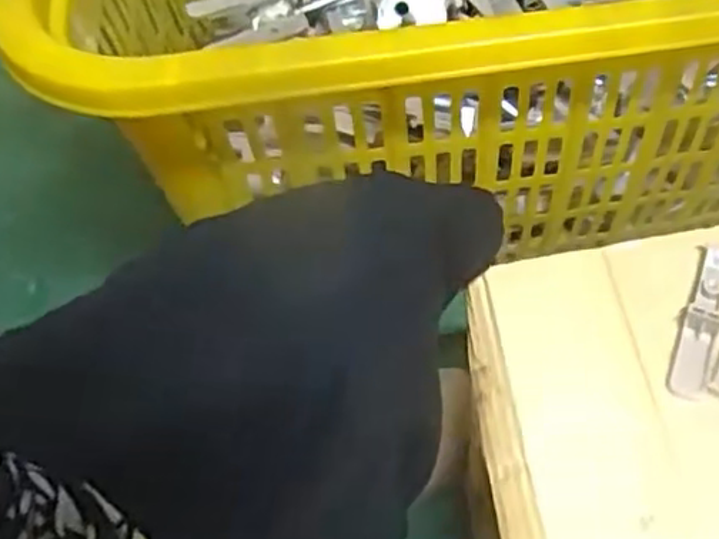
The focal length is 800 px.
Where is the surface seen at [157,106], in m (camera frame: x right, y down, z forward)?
(-0.103, -0.089, 0.444)

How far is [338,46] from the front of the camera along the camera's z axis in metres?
0.430

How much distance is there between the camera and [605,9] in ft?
1.426

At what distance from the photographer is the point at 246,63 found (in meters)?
0.433

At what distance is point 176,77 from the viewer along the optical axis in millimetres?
437

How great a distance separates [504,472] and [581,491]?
0.135 ft

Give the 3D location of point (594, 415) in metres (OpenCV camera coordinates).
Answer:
(0.130, 0.079, 0.435)

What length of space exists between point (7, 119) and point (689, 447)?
81.7 cm

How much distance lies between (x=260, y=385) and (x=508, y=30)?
0.266 meters

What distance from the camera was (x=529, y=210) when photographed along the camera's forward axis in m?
0.661

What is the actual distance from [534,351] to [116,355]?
0.826 ft

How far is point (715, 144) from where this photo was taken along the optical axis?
0.593 metres

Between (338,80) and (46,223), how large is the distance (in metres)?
0.550

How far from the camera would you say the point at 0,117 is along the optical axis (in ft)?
3.153

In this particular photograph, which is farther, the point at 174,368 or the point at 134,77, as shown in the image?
the point at 174,368

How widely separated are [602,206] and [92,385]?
40.8cm

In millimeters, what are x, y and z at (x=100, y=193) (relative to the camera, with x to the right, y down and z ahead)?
(-261, -86, 905)

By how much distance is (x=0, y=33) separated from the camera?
46.9cm

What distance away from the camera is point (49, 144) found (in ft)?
3.068
